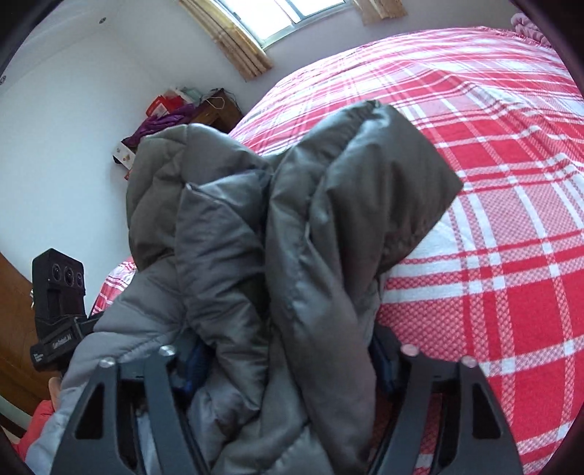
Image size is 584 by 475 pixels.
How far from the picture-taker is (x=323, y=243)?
75mm

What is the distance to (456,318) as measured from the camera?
0.090m

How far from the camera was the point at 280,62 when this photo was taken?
1.519m

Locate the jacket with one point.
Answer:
(292,227)

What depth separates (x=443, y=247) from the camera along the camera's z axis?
0.384 feet

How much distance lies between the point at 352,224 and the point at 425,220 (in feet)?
0.114

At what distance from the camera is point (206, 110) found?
1.637 metres

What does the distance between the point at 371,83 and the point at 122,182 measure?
191.5 centimetres

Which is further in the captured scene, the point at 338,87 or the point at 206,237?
the point at 338,87

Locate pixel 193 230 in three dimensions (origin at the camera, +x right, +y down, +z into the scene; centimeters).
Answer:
(-3.8, -0.7, 8.6)

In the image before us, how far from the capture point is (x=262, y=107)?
707 mm

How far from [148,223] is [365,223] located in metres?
0.116

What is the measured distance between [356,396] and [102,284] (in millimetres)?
1839

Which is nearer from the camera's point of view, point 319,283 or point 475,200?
point 319,283

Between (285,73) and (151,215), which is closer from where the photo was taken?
(151,215)

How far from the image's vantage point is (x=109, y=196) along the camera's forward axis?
4.431ft

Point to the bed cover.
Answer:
(493, 183)

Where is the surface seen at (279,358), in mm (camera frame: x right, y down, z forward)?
(-3, 44, 81)

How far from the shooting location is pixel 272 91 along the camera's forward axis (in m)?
0.886
